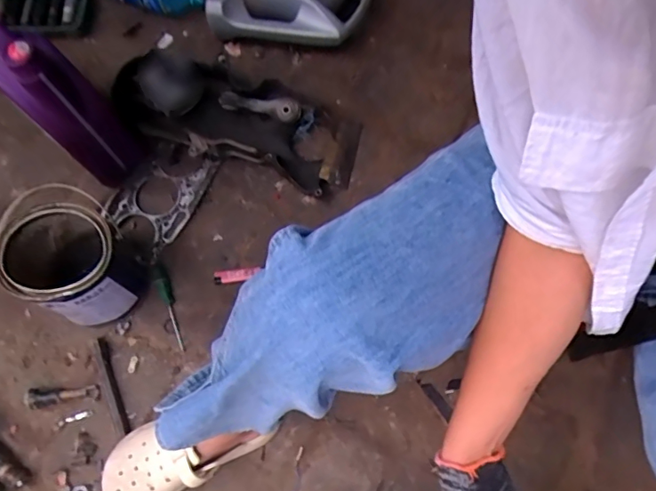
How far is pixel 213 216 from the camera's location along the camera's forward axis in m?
0.826

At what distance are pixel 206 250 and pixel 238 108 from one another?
24.5 centimetres

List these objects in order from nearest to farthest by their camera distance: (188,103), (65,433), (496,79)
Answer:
(496,79)
(65,433)
(188,103)

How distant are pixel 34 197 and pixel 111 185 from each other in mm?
165

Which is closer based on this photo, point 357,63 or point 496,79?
point 496,79

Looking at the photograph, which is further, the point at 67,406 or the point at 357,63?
the point at 357,63

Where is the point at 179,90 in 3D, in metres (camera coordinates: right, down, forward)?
(-0.258, -0.269, 0.858)

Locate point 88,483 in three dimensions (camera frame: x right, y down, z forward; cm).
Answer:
(-33.6, 33.3, 69.8)

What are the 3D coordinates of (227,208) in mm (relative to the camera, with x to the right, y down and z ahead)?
(-169, -62, 830)

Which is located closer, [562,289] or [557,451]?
[562,289]

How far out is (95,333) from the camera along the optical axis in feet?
2.505

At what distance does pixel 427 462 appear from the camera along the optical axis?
72.4cm

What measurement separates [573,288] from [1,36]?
0.713 meters

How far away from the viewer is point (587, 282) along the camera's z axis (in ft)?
1.260

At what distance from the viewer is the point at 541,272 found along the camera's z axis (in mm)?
386

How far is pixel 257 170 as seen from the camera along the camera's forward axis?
828mm

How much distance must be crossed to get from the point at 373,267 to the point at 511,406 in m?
0.195

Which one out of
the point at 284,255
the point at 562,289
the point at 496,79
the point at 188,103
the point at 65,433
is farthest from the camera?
the point at 188,103

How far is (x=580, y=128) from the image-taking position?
270 mm

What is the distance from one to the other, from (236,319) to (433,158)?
22.0cm

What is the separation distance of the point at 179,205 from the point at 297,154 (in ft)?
0.708

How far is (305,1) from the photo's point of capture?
892 mm

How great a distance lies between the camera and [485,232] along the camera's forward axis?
0.393 m
